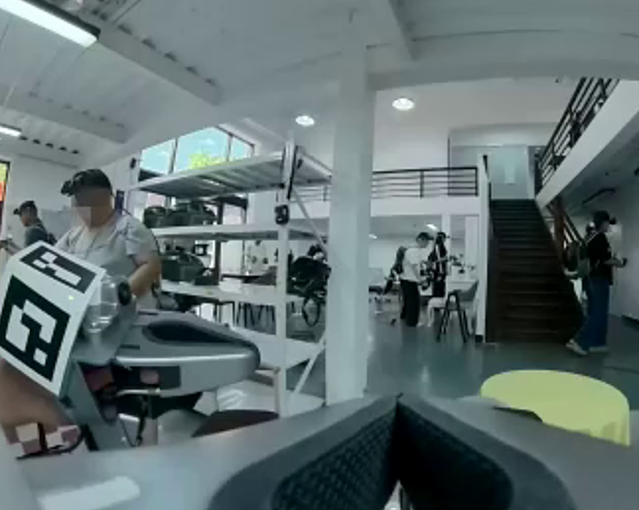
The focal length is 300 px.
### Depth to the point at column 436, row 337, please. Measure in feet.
Roughly 12.3 ft.

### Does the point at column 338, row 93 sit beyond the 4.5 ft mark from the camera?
Yes

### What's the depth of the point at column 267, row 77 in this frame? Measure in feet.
Depth: 8.7 ft.

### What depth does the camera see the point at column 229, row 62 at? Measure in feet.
Depth: 8.2 ft.

